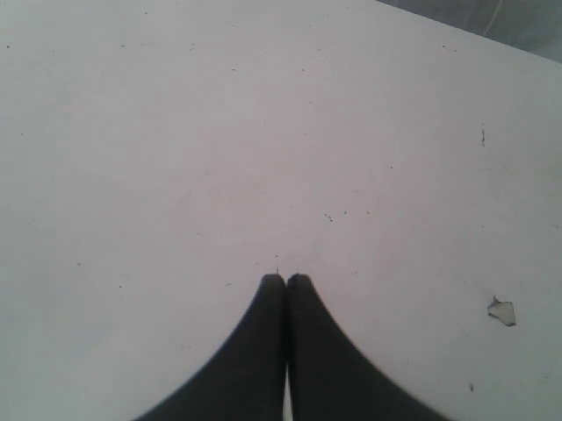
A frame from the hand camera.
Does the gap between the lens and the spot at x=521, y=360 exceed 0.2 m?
yes

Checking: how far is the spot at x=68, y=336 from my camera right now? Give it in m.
0.243 m or so.

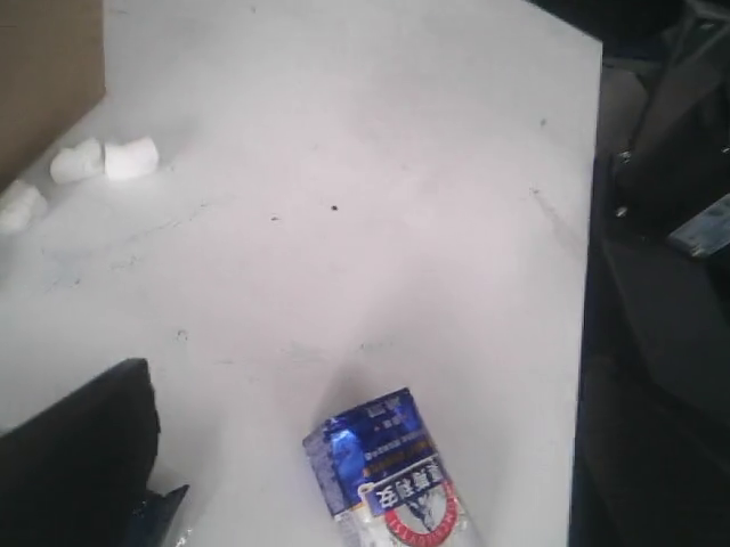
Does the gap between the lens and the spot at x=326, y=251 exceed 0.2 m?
yes

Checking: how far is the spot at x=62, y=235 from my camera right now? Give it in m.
0.302 m or so.

